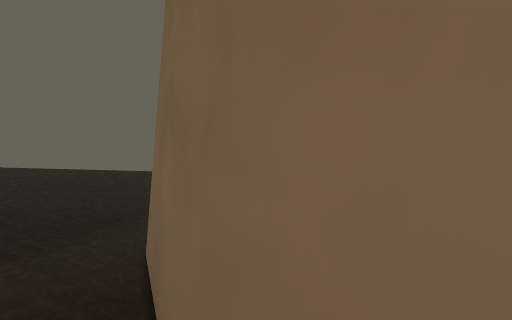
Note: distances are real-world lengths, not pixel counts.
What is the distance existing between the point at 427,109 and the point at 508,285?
7.7 cm

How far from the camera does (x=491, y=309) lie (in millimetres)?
100

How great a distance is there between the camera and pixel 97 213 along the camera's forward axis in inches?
56.87

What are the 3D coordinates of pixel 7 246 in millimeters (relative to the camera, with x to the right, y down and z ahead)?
(-994, 346, 1041)

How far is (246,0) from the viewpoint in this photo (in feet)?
1.041

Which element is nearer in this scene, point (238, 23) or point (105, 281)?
point (238, 23)

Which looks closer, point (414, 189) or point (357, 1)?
point (414, 189)

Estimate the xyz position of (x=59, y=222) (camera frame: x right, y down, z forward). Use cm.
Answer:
(-97.2, 30.9, 128.8)

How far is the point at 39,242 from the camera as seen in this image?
109.8 cm

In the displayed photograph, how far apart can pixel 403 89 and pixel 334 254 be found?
0.357 ft

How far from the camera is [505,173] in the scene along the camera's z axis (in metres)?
0.099

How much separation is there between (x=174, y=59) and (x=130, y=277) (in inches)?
31.03

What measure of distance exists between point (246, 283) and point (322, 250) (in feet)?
0.440

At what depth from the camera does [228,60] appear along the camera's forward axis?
0.361 meters

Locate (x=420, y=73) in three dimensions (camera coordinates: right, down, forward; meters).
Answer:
(0.081, -0.043, 0.128)

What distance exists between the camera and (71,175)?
6.684 ft

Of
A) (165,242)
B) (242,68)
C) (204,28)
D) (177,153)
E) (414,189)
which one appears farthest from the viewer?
(165,242)

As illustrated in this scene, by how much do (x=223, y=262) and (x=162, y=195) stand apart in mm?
524

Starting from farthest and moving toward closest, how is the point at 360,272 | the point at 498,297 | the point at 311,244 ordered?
the point at 311,244 > the point at 360,272 > the point at 498,297

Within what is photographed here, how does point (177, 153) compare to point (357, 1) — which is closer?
point (357, 1)

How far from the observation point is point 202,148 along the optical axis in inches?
17.75

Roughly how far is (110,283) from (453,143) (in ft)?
3.588

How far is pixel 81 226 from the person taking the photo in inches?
50.36
